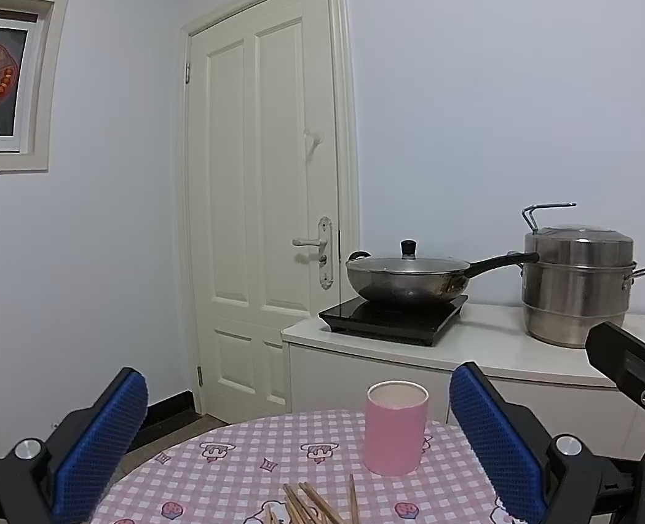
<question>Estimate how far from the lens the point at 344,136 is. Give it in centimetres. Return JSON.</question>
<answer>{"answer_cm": 125.0}</answer>
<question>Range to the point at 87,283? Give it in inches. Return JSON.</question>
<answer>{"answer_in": 55.2}</answer>
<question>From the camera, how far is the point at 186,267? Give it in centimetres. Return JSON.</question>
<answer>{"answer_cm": 177.5}</answer>
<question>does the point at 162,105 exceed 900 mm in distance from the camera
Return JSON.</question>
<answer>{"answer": true}</answer>
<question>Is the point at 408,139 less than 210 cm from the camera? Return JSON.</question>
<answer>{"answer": true}</answer>
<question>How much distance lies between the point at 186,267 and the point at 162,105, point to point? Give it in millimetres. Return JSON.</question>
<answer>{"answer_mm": 824}</answer>
